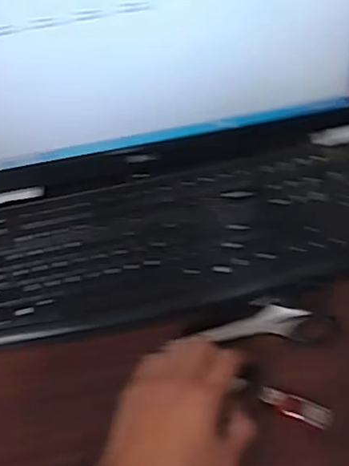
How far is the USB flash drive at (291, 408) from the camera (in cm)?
47.3
